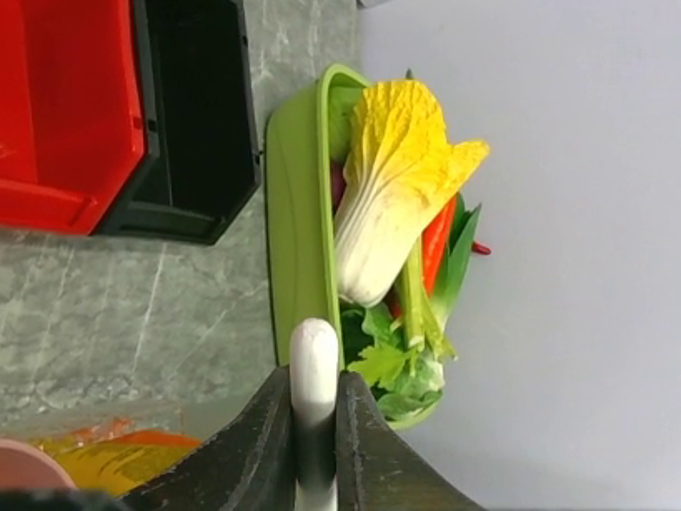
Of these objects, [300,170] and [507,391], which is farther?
[507,391]

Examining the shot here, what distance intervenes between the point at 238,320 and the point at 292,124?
0.192 m

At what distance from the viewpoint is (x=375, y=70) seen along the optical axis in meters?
0.946

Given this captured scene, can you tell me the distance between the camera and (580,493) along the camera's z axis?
2.492ft

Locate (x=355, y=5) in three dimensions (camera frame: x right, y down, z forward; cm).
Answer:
(2.1, -34.1, 92.0)

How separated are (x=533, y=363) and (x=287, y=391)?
732 millimetres

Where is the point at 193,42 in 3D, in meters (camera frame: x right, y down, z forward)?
(-0.109, -0.158, 0.500)

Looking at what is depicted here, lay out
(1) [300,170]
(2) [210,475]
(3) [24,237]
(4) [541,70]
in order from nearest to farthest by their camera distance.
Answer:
(2) [210,475]
(3) [24,237]
(1) [300,170]
(4) [541,70]

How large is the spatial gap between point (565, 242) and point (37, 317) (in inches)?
24.44

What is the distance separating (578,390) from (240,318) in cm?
44.2

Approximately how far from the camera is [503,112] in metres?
0.856

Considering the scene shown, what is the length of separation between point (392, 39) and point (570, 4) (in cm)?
24.0

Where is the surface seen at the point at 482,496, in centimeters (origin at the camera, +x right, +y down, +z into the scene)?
(18.2, 31.0, 81.2)

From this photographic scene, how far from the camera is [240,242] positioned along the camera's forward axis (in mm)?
585

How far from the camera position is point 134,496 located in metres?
0.075

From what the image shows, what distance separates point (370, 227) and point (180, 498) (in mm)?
511

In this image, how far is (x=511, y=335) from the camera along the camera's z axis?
81.6cm

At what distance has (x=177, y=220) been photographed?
0.450 meters

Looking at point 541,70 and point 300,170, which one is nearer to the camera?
point 300,170

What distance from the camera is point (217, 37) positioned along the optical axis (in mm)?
492

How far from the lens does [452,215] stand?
70.5cm

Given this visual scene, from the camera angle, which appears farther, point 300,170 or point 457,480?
point 457,480

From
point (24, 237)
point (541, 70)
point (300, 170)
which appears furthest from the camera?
point (541, 70)
